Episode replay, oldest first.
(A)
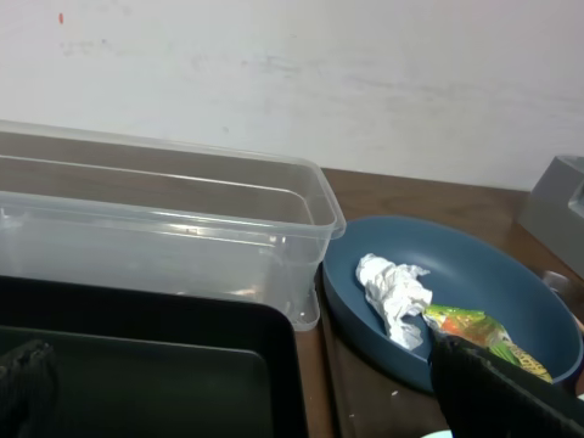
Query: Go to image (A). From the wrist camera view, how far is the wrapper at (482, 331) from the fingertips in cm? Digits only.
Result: 29.7
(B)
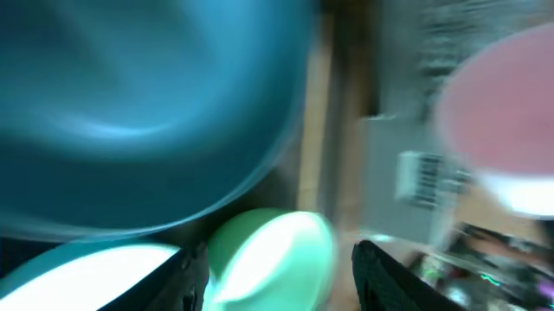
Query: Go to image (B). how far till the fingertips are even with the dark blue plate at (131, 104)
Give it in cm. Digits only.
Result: 9.0
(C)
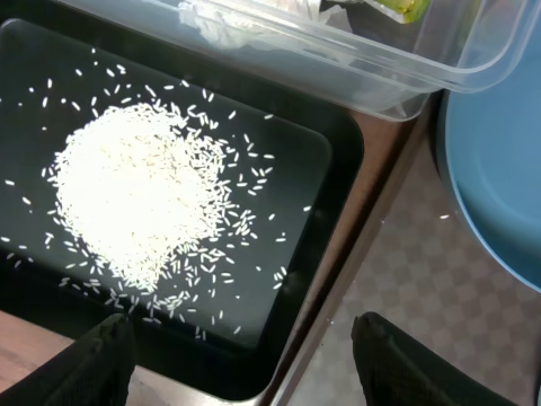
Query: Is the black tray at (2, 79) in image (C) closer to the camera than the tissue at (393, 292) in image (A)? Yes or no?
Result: yes
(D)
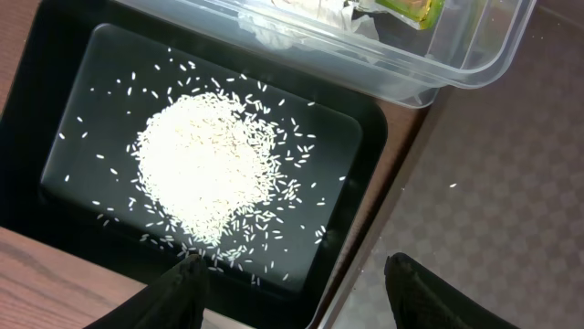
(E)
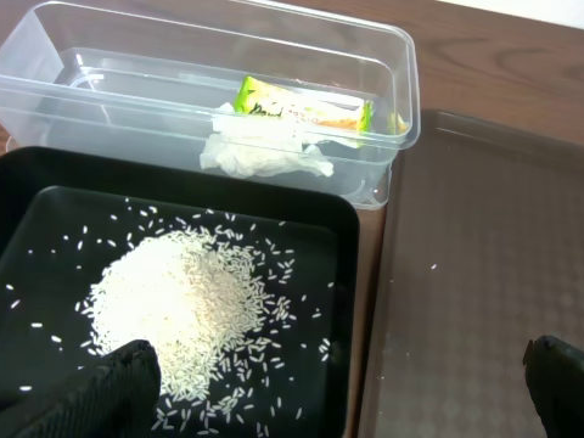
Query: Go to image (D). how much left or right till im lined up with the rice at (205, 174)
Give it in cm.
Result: left 7.5
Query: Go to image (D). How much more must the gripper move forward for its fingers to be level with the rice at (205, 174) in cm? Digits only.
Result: 15.2
